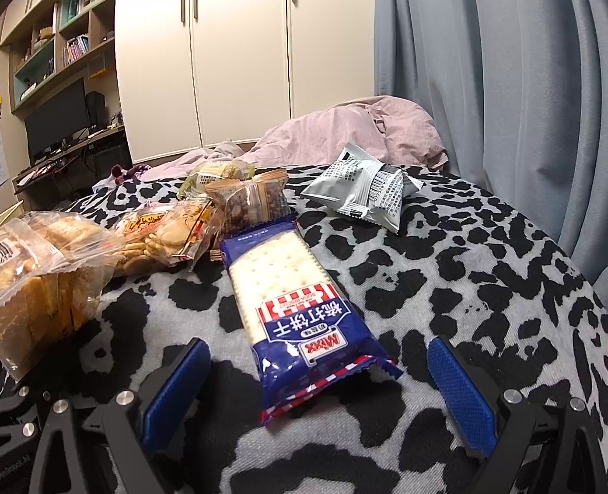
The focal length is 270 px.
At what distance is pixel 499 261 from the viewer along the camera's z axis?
0.528 ft

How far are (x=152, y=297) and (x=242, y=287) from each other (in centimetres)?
7.0

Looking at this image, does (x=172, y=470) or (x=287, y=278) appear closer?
(x=172, y=470)

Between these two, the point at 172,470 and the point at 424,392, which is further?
the point at 424,392

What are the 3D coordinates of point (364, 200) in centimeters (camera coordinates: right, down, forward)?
(4.6, -3.6, 20.0)

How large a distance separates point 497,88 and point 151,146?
1465 mm

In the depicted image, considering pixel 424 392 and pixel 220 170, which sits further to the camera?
pixel 220 170

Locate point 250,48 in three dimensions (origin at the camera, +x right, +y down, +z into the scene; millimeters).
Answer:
(-251, -895, 951)

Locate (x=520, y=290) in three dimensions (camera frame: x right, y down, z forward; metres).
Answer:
(0.142, 0.027, 0.133)

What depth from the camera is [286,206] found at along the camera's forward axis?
0.627 feet

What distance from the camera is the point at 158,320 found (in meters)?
0.134

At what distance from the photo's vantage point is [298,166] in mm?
331

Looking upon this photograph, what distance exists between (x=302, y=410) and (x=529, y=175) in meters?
0.424

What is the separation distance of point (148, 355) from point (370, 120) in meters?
0.917

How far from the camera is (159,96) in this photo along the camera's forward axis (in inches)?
41.09

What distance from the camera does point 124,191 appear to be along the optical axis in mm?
299

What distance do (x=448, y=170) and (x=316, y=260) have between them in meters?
0.791

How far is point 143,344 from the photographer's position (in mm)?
119

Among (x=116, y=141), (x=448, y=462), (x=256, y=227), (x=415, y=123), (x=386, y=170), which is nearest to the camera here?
(x=448, y=462)

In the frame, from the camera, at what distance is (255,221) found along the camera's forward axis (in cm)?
17.6

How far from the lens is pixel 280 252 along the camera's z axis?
0.481ft

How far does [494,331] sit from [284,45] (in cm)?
127.7

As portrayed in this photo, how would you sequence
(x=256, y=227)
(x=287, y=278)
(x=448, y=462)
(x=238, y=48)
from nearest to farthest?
(x=448, y=462) < (x=287, y=278) < (x=256, y=227) < (x=238, y=48)
